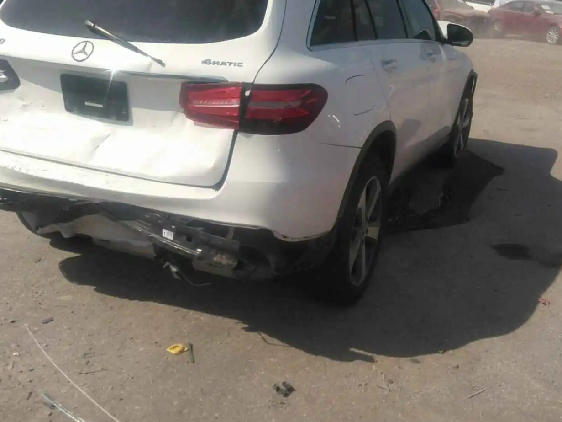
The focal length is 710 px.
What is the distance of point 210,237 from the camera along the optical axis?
10.0 feet

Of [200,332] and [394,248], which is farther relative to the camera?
[394,248]

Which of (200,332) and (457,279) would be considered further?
(457,279)

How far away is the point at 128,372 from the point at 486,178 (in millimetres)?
4240

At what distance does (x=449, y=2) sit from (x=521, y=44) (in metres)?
6.03

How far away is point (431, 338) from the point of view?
362cm

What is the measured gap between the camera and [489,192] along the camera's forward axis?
605cm

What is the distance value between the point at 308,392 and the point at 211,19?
1686 mm

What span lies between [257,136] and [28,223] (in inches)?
66.8

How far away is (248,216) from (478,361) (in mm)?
1369

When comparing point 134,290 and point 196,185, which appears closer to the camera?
point 196,185

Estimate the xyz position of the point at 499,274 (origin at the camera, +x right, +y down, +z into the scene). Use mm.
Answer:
(1362, 396, 4411)

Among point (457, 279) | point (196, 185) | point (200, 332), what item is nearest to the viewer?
point (196, 185)

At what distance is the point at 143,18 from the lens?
321cm

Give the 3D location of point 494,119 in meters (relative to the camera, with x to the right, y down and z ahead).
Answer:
(2.86, -1.23, 9.38)

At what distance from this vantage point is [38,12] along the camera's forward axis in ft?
11.5

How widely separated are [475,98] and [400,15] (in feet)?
21.5

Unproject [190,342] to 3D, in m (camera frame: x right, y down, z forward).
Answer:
(-0.43, 0.63, 3.50)

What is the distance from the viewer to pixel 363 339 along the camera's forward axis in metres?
3.58

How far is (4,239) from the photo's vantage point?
4619 mm

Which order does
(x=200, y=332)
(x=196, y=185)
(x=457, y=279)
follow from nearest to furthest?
(x=196, y=185) → (x=200, y=332) → (x=457, y=279)

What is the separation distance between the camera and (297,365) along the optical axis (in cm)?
335

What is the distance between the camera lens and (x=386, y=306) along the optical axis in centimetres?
394
